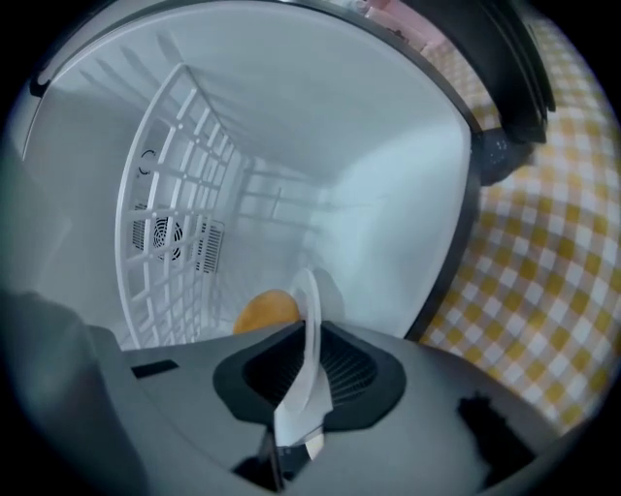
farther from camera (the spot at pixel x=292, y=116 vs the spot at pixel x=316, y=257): the spot at pixel x=316, y=257
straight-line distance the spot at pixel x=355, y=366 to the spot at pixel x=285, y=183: 23.9 cm
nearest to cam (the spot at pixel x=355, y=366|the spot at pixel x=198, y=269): the spot at pixel x=355, y=366
